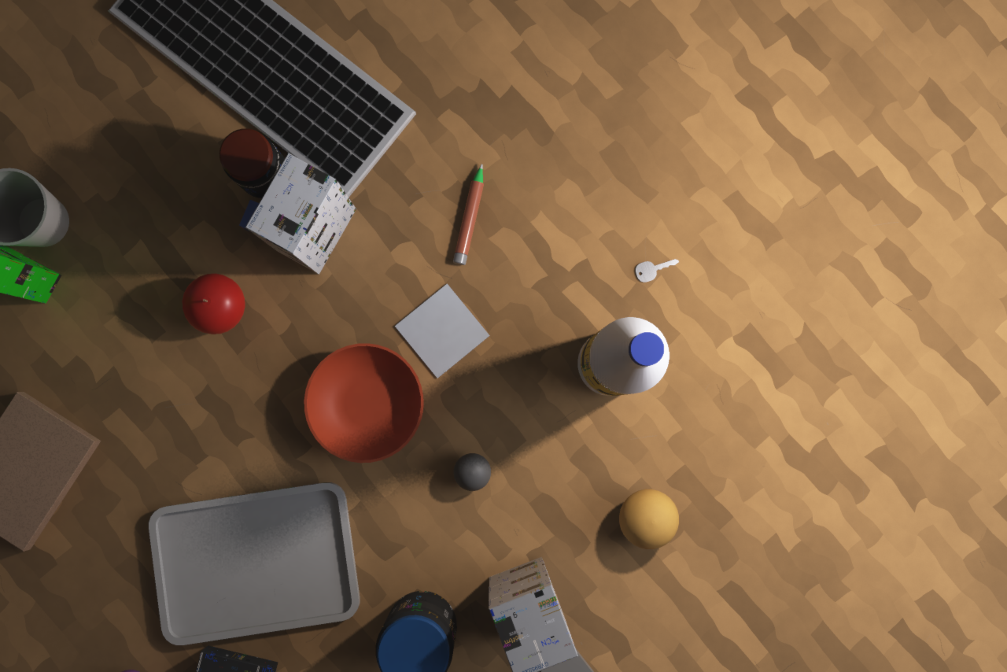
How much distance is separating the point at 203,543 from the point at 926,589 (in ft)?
2.73

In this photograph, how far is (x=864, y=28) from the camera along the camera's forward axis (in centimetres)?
128.2

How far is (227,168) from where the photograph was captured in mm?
1160

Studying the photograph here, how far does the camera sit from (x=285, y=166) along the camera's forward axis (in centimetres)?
109.7

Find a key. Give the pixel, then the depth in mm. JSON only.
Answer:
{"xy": [651, 270], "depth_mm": 1255}

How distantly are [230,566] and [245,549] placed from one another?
1.01 inches

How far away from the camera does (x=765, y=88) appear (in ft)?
4.18

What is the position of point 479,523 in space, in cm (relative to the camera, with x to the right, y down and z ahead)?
(-2.8, 21.6, 123.7)

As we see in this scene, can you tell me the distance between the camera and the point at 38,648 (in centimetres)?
122.2

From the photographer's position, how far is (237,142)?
3.813 ft

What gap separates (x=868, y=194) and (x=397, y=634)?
737mm

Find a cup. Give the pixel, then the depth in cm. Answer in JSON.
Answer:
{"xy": [29, 212], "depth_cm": 125.2}

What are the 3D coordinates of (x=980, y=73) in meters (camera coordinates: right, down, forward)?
(0.568, -0.313, 1.280)

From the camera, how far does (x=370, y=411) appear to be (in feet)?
4.07

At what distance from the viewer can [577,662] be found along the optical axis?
3.949ft

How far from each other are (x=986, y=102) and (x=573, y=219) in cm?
51.1
